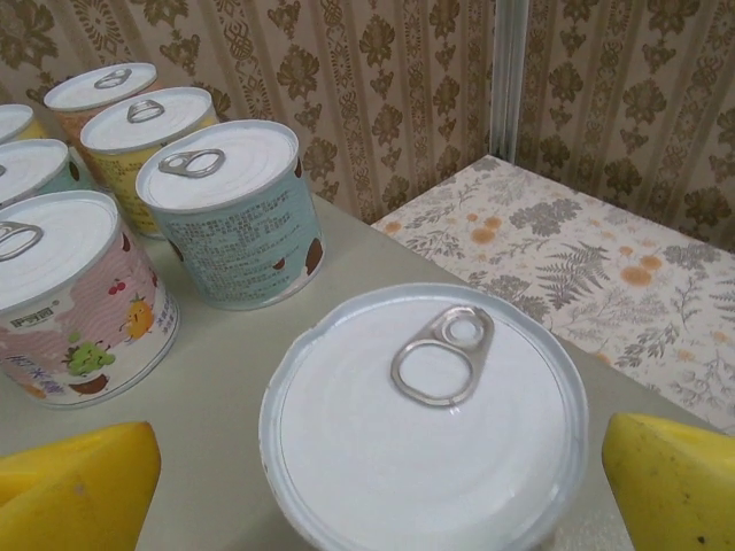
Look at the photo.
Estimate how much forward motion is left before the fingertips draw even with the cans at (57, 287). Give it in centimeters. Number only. 7.0
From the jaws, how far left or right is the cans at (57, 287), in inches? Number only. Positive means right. -4.5
